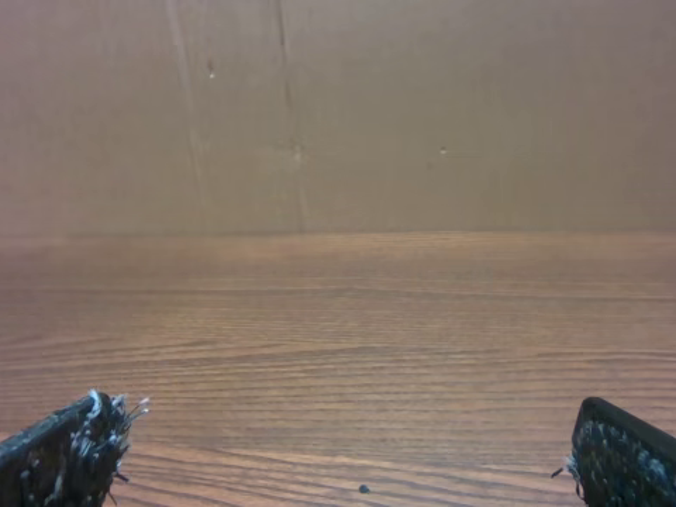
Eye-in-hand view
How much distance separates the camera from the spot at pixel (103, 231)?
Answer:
72 cm
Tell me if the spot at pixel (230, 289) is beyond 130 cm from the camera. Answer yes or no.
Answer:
No
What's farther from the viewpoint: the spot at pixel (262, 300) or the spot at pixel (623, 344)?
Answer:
The spot at pixel (262, 300)
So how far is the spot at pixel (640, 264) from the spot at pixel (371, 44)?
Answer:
40 cm
